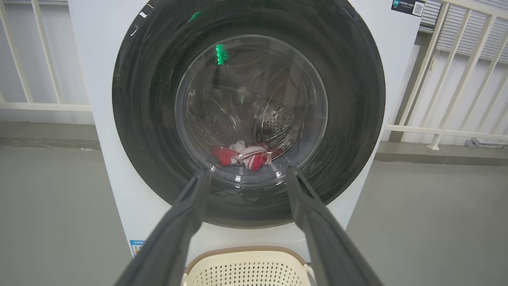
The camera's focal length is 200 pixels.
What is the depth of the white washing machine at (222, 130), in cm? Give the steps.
Physical span ~ 49.7 cm
Endpoints: (97, 130), (381, 130)
Span in pixels = 381 - 97 = 284 px
Depth = focal length * physical span / span in pixels = 200 * 49.7 / 284 = 35.0 cm
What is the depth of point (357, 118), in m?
0.34
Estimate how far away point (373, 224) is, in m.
0.73
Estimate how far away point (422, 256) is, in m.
0.61
